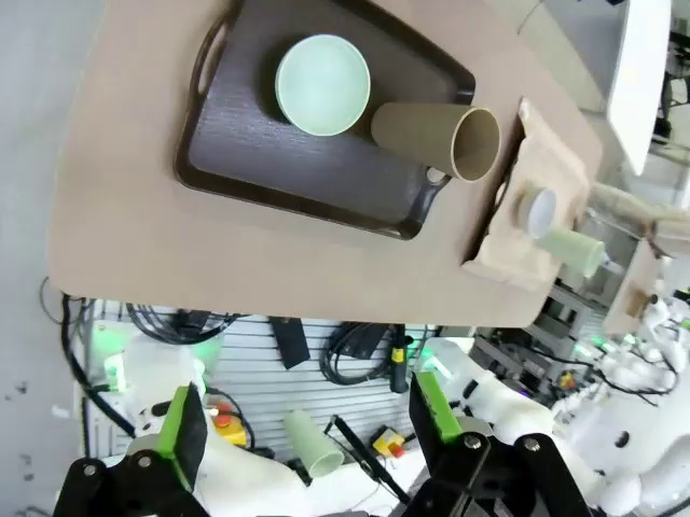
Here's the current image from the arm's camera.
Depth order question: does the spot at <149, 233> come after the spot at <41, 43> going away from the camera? no
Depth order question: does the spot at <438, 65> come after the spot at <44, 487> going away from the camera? no
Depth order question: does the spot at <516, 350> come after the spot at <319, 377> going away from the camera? yes
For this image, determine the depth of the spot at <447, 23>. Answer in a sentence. The z-distance from the camera to the spot at <447, 23> is 503 millimetres.
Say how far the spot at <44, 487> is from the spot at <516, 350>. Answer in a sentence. Measured point to point, the spot at <44, 487> and the spot at <516, 350> are 2965 millimetres apart.
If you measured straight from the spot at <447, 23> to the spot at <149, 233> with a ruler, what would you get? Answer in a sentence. A straight line from the spot at <447, 23> to the spot at <149, 233> would be 519 millimetres long.
